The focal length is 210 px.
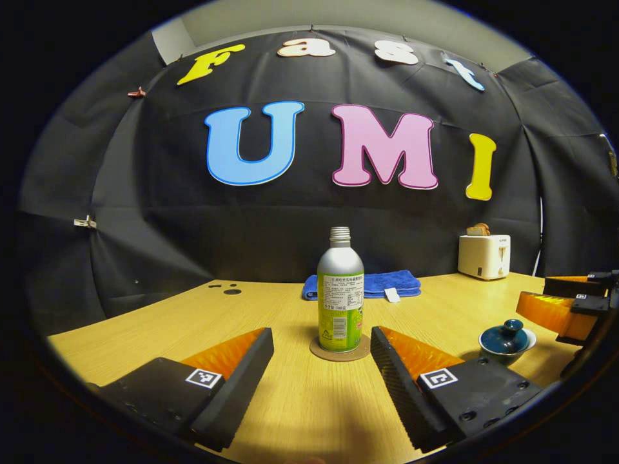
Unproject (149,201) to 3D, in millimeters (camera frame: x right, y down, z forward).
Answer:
(-485, -106, 476)

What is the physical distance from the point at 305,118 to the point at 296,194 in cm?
22.6

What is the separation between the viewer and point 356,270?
20.6cm

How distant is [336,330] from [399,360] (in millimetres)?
130

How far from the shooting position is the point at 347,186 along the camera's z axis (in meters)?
0.477

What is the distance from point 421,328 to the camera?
0.240 meters

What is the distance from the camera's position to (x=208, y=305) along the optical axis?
0.371 metres

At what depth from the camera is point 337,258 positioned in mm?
211

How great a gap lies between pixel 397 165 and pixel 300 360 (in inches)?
19.93

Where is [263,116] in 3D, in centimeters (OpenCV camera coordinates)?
(-12.4, -33.9, 44.7)

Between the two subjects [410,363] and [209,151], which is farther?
[209,151]

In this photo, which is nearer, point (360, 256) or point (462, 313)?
point (462, 313)

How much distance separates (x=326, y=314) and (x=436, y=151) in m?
0.546

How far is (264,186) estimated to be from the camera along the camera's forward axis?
483 millimetres

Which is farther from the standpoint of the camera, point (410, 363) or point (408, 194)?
point (408, 194)

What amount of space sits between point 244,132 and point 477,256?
28.86 inches

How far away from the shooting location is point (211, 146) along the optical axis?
460 mm

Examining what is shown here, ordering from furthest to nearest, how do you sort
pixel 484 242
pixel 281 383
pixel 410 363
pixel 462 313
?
1. pixel 484 242
2. pixel 462 313
3. pixel 281 383
4. pixel 410 363

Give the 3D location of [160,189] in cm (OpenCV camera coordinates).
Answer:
(-43.9, -14.1, 47.7)

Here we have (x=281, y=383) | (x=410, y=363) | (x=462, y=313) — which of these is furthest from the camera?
(x=462, y=313)

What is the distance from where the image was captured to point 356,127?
0.444 metres

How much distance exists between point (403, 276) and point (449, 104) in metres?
0.643

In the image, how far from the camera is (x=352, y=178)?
47.1cm
